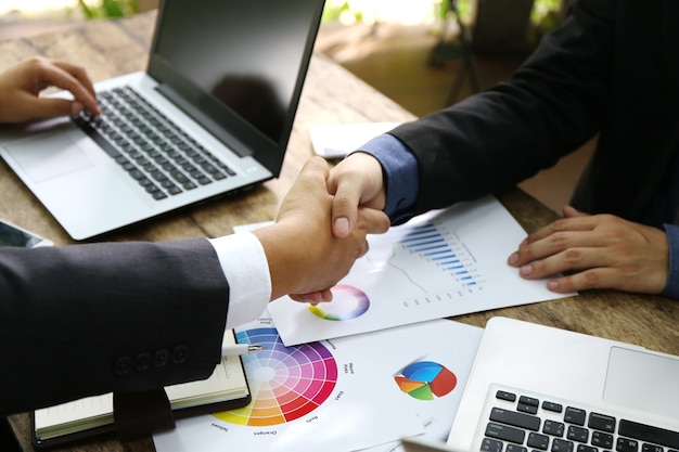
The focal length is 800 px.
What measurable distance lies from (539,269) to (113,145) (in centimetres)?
66

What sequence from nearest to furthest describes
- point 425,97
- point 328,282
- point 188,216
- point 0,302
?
point 0,302
point 328,282
point 188,216
point 425,97

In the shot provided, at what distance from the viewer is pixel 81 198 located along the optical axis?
111 centimetres

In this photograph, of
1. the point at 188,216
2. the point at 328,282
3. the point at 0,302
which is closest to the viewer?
the point at 0,302

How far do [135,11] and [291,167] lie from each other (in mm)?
1903

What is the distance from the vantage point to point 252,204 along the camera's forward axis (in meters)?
1.15

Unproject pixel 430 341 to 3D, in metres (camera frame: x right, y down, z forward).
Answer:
(0.10, 0.13, 0.91)

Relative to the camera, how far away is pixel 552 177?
275cm

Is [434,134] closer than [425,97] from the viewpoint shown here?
Yes

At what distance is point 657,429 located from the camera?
0.79m

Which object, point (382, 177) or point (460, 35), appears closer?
point (382, 177)

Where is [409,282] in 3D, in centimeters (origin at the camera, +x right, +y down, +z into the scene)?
(9, 7, 101)

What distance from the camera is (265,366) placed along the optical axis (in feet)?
2.86

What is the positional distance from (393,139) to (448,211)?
0.14 meters

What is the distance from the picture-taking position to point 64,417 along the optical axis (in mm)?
781

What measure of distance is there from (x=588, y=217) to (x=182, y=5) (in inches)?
29.8

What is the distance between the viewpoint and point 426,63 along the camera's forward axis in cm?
338

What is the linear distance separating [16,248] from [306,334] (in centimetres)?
33

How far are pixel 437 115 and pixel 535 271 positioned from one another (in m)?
0.30

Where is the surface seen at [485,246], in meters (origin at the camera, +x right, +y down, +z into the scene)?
(0.20, 0.03, 1.08)

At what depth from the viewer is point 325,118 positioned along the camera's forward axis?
1365 millimetres

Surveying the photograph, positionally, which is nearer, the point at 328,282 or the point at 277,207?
the point at 328,282

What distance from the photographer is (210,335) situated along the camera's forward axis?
81 cm
